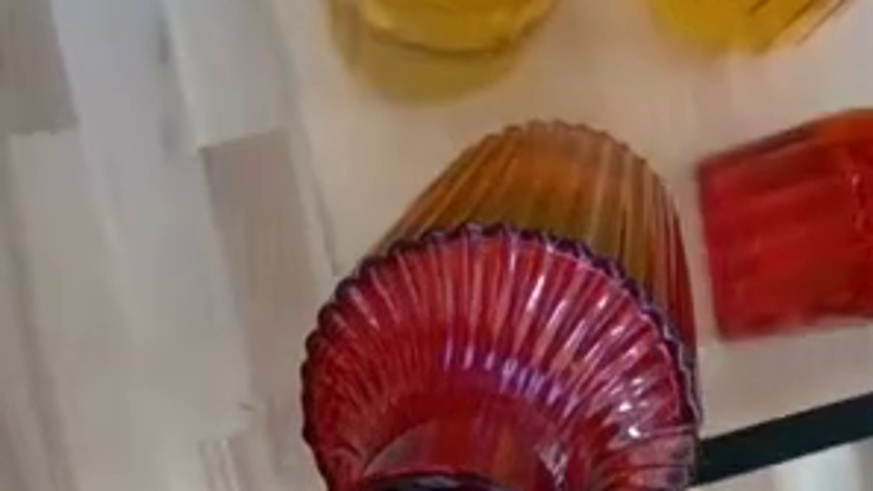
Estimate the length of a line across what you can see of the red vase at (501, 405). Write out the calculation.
Actual size ≈ 5.5 cm
Endpoints: (304, 409), (697, 402)
Size in the image = √((697 − 304)² + (409 − 402)²) = 393 px
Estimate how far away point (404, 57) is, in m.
0.256
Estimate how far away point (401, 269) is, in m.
0.127
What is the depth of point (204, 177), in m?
0.394
